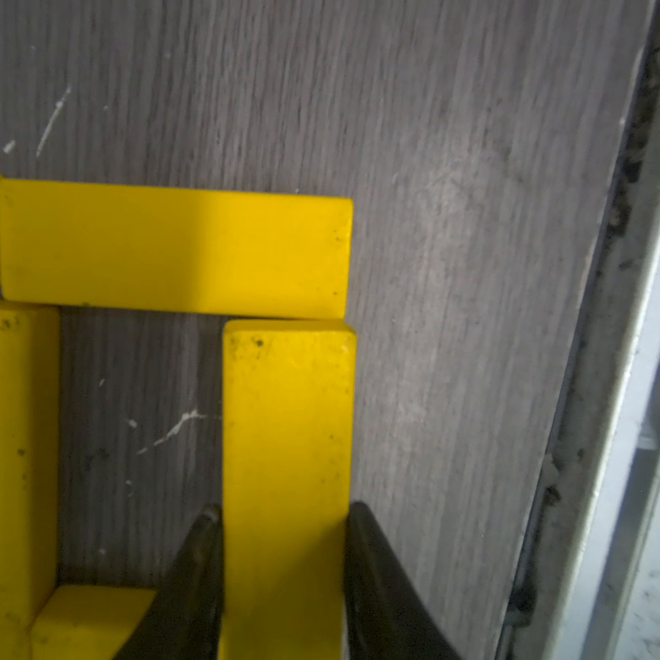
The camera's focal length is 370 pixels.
The maximum extent of the yellow bar seen at (101, 246) is roughly 89mm.
The estimated depth of the yellow bar seen at (101, 246) from the camera is 94mm.
